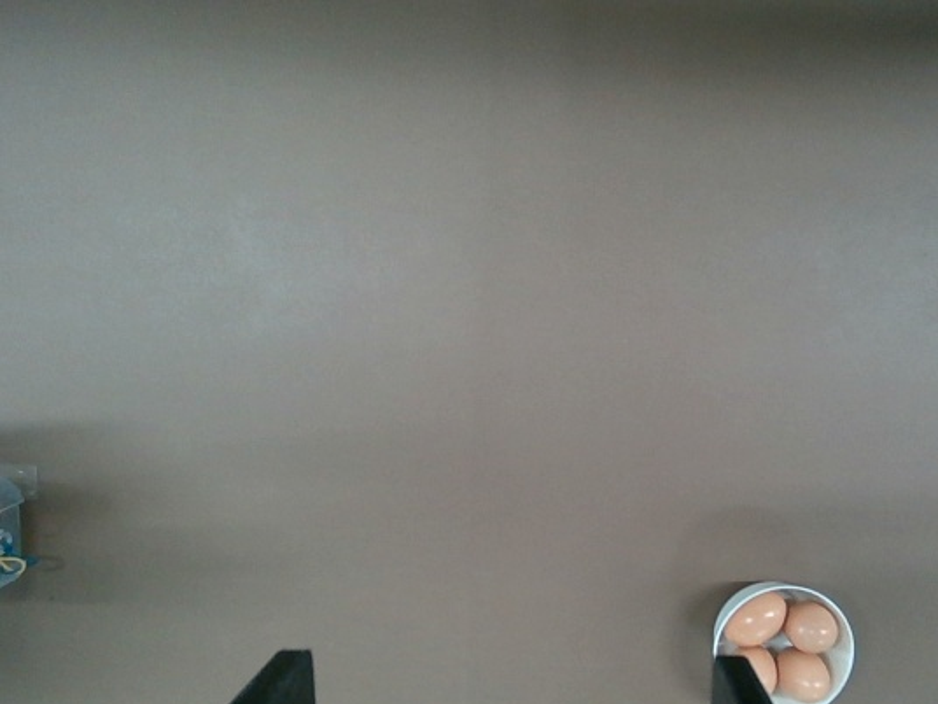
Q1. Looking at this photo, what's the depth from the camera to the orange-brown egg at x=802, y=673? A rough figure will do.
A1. 56 cm

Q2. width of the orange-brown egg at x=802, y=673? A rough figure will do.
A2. 4 cm

